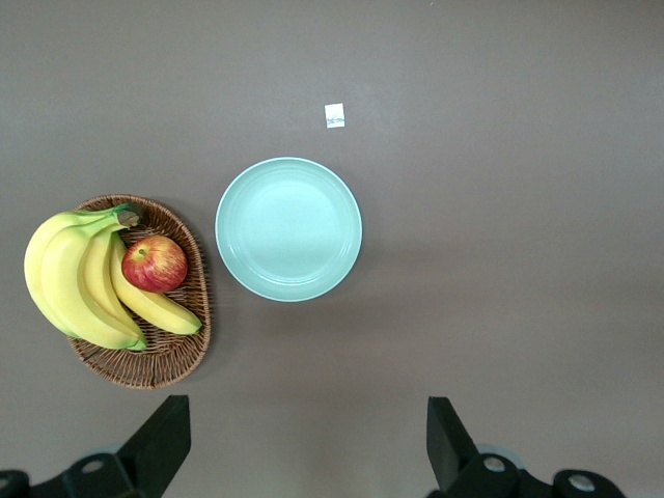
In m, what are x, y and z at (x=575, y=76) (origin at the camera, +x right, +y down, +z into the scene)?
(0.320, -0.237, 0.531)

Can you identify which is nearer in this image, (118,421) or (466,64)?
(466,64)

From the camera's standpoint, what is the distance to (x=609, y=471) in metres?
0.649

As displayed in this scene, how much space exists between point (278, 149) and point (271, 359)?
308 millimetres

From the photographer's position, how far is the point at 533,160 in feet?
1.814

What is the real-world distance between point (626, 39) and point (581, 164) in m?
0.164

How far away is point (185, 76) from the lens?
0.528 metres

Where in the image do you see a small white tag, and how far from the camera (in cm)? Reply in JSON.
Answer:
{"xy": [334, 115], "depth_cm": 53.9}

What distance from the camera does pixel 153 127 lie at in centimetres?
54.1

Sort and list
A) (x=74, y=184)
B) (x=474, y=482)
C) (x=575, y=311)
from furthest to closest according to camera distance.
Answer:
(x=575, y=311) → (x=74, y=184) → (x=474, y=482)

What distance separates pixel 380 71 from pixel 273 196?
21.9cm

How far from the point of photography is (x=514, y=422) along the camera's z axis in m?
0.633

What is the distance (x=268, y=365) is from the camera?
0.610m

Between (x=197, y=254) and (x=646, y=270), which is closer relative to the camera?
(x=197, y=254)

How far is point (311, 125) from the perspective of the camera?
1.775ft

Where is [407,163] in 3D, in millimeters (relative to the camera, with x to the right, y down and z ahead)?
(99, -124, 552)

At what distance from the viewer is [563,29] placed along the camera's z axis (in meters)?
0.520

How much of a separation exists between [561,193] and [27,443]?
2.948ft
